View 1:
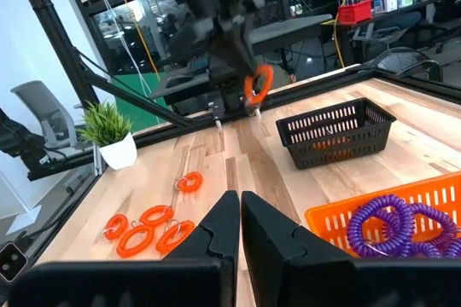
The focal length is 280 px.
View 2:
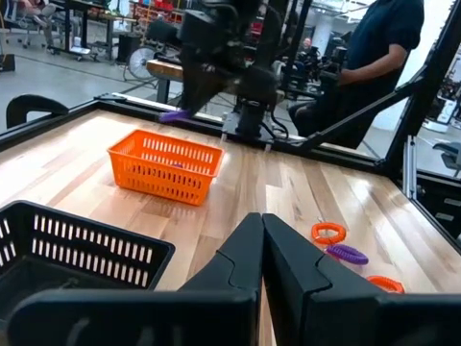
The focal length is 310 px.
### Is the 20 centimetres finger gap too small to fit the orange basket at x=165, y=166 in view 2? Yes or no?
No

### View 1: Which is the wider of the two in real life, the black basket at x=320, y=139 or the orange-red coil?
The black basket

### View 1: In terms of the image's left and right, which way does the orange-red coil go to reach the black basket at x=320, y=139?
Right

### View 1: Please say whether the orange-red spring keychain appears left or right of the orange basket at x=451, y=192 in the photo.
Left

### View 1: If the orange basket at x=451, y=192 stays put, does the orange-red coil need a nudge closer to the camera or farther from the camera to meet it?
Closer

